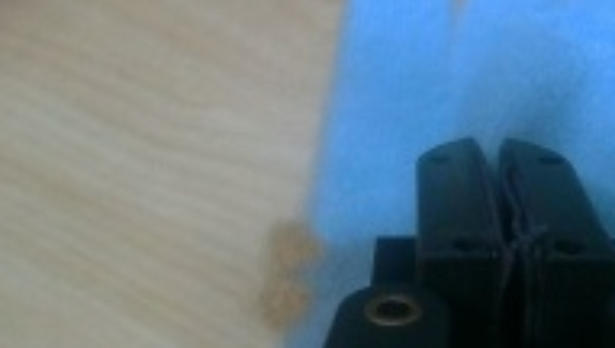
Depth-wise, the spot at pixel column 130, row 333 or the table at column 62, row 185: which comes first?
The spot at pixel column 130, row 333
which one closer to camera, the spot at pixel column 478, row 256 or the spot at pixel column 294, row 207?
The spot at pixel column 478, row 256
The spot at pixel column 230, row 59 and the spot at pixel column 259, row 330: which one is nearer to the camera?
The spot at pixel column 259, row 330
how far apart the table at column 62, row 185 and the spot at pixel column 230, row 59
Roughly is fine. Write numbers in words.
Seven centimetres
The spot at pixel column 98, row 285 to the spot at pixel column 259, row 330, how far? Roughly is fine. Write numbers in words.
Six centimetres
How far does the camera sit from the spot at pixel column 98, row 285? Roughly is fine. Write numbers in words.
Twenty-three centimetres
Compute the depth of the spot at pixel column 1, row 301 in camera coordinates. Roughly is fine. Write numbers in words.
Twenty-four centimetres
